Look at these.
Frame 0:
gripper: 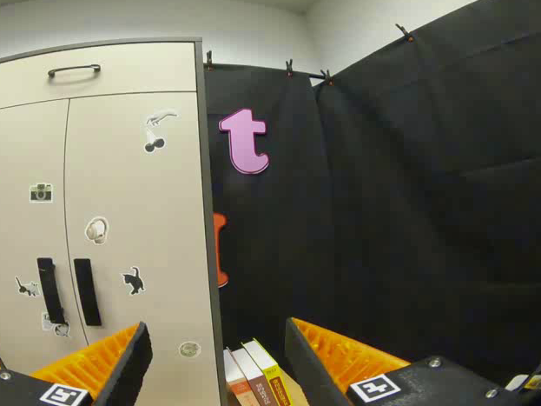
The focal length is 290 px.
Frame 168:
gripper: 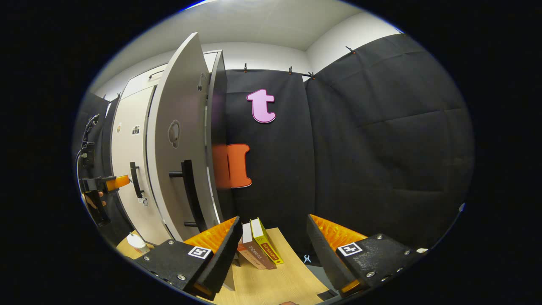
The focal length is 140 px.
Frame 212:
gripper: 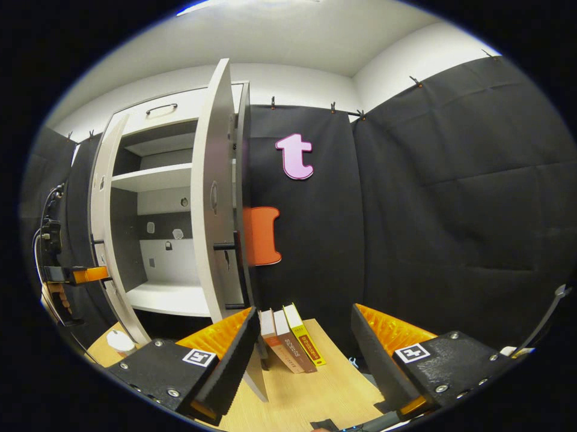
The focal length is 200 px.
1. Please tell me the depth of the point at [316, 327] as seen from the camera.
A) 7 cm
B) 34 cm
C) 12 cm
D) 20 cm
B
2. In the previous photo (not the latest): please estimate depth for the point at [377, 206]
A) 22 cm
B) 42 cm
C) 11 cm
A
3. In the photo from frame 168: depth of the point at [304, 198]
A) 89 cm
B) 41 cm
B
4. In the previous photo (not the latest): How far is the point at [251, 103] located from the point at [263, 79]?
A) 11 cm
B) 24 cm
A
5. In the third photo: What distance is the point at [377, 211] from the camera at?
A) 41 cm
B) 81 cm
A
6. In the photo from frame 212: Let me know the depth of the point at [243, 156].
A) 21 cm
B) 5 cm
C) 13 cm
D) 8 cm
A
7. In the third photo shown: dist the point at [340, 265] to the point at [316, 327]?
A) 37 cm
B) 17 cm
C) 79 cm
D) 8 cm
B
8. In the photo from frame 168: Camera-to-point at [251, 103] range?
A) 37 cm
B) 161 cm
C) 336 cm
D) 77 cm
A
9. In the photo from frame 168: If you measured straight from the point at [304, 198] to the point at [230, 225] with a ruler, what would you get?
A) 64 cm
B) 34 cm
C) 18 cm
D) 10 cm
B
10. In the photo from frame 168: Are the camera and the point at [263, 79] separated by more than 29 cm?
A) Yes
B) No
A
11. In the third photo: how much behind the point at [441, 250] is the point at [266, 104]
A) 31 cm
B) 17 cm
B
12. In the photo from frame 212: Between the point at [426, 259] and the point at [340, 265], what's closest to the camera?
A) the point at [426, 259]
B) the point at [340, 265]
A
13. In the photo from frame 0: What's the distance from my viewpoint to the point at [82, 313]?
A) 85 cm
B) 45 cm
B
